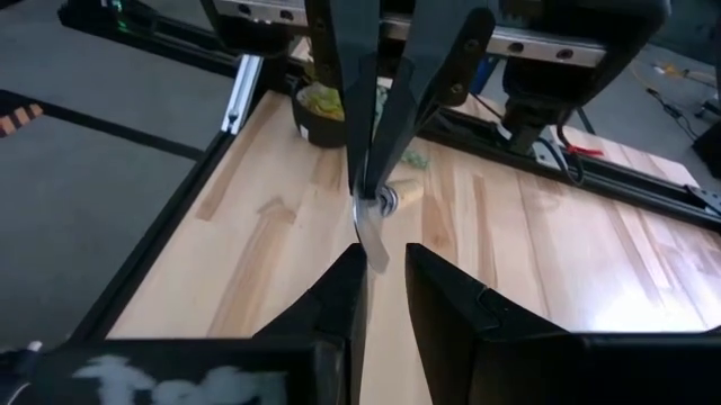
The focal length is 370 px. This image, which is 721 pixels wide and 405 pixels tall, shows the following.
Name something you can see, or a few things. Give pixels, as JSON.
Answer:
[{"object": "silver blade", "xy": [371, 230]}]

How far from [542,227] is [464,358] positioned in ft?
1.478

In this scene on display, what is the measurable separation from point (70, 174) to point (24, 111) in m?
0.369

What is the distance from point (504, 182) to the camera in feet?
1.655

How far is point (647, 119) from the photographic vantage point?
3099 mm

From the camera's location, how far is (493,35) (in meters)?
0.154

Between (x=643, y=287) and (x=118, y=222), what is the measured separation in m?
1.368

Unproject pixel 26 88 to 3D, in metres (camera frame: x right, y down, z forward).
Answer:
(-1.352, -0.454, 1.484)

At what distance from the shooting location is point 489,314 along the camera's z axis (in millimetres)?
65

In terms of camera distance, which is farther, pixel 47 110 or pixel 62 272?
pixel 47 110

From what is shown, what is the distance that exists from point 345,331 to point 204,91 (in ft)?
6.310

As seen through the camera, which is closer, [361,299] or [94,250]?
[361,299]

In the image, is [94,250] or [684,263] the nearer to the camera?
[684,263]

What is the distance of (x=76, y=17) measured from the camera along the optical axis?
467 millimetres

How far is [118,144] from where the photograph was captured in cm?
141.8

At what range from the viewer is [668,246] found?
507 millimetres

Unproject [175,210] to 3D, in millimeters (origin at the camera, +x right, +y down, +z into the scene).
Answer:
(-168, 10, 336)

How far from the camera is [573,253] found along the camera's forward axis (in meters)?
0.445
